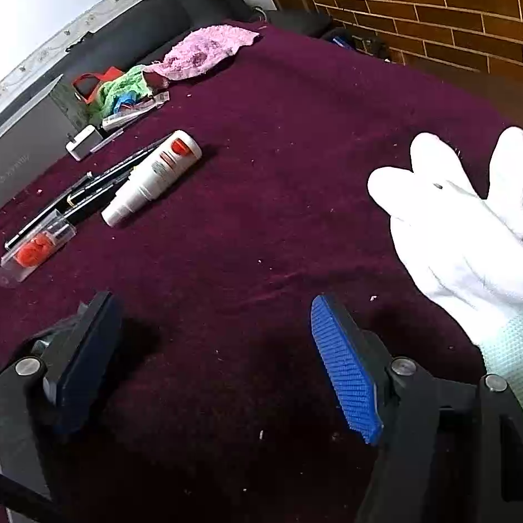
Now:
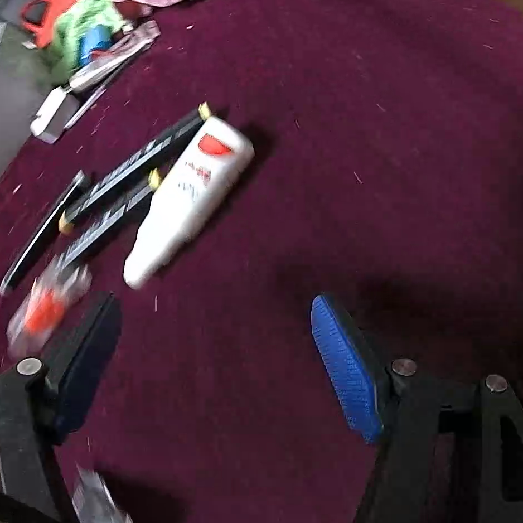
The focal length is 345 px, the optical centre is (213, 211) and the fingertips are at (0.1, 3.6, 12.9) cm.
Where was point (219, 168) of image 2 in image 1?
[178, 160]
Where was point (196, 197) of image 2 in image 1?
[161, 172]
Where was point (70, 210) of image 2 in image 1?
[75, 192]
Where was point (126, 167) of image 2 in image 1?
[121, 164]
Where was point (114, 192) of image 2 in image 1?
[109, 178]
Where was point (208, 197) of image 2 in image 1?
[168, 175]
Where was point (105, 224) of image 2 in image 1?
[96, 194]
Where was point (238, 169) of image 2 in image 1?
[189, 160]
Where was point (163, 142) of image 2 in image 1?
[150, 151]
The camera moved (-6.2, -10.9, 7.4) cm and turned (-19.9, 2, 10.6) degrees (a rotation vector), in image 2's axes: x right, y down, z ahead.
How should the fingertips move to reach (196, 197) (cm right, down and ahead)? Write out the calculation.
Same point in image 1: (161, 172)
Lens distortion: small
Corrected for the turn = (161, 172) rotated by (19.9, -2, -10.6) degrees = (124, 53)
Shift in y = 53 - 197 = -144 px
Pixels from centre = 53 - 211 = -158 px
Depth = (focal length * move down - pixels from centre * move ahead) / shift = (345 * (-10.9) - (-158) * 7.4) / (-144) = (-3760.5 - (-1169.2)) / (-144) = -2591.3 / (-144) = 18.0 cm
Right of the camera = (x - centre x) * depth / focal length = (196 - 213) * 18.0 / 345 = -0.9 cm
Down from the camera = (y - centre y) * depth / focal length = (197 - 211) * 18.0 / 345 = -0.7 cm
From the fingertips = (right, down, depth) - fingertips = (-0.9, -0.7, 18.0) - (0.1, 3.6, 12.9) = (-1.0, -4.3, 5.1) cm
Is that point where the fingertips would close? no
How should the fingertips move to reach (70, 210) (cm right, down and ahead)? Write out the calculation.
Same point in image 1: (75, 192)
Lens distortion: small
Corrected for the turn = (75, 192) rotated by (19.9, -2, -10.6) degrees = (37, 94)
Shift in y = 94 - 210 = -116 px
Pixels from centre = 94 - 211 = -117 px
Depth = (focal length * move down - pixels from centre * move ahead) / shift = (345 * (-10.9) - (-117) * 7.4) / (-116) = (-3760.5 - (-865.8)) / (-116) = -2894.7 / (-116) = 25.0 cm
Right of the camera ~ -11.0 cm
Down from the camera ~ -0.1 cm
From the fingertips = (right, down, depth) - fingertips = (-11.0, -0.1, 25.0) - (0.1, 3.6, 12.9) = (-11.1, -3.7, 12.1) cm
Is that point where the fingertips would close? no
